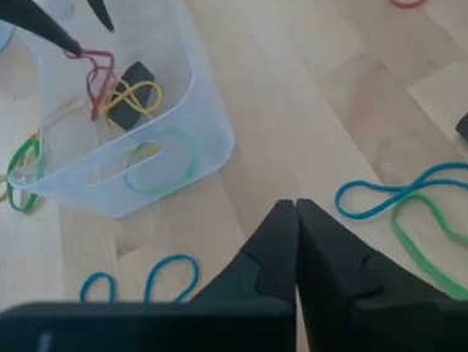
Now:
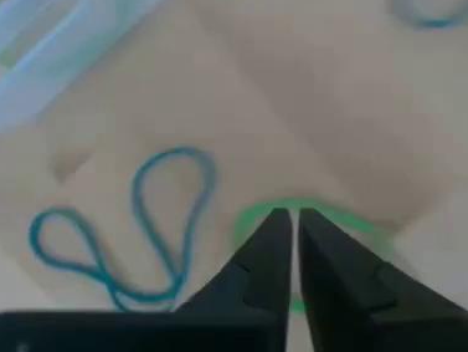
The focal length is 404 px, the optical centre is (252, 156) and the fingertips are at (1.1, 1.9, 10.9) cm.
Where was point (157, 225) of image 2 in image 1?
[153, 300]
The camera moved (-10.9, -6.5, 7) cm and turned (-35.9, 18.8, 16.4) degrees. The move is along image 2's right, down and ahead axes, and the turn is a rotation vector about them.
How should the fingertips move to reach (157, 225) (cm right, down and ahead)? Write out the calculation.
Match in image 1: (153, 300)
Lens distortion: small
Corrected for the turn = (153, 300) rotated by (35.9, -18.8, -16.4) degrees = (13, 87)
Disparity in x = 13 - 157 = -144 px
Pixels from centre = 13 - 252 = -239 px
Depth = (focal length · move right - pixels from centre · move ahead) / disparity = (404 · (-10.9) - (-239) · 7) / (-144) = (-4403.6 - (-1673)) / (-144) = -2730.6 / (-144) = 19.0 cm
Right of the camera = (x - centre x) · depth / focal length = (157 - 252) · 19.0 / 404 = -4.5 cm
Down from the camera = (y - centre y) · depth / focal length = (225 - 156) · 19.0 / 404 = 3.2 cm
From the fingertips = (right, down, depth) - fingertips = (-4.5, 3.2, 19.0) - (1.1, 1.9, 10.9) = (-5.6, 1.3, 8.1) cm
Between the fingers? no
